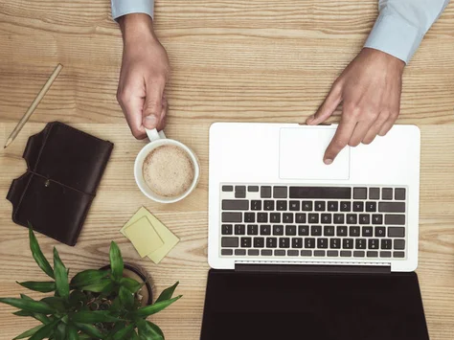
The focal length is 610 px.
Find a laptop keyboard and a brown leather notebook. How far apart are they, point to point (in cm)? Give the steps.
Laptop keyboard: at (312, 220), depth: about 93.7 cm
Brown leather notebook: at (58, 181), depth: about 93.1 cm
Difference across the image: about 39.1 cm
Depth difference = 93.7 - 93.1 = 0.6 cm
Straight-line distance = sqrt(difference across the image^2 + depth difference^2) = sqrt(39.1^2 + 0.6^2) = 39.1 cm
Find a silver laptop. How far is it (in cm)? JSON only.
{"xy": [311, 197], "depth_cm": 93.5}
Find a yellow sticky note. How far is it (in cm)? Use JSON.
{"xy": [159, 231], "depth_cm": 95.7}
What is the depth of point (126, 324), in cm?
81.8
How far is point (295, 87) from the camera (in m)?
0.954
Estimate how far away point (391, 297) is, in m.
0.892
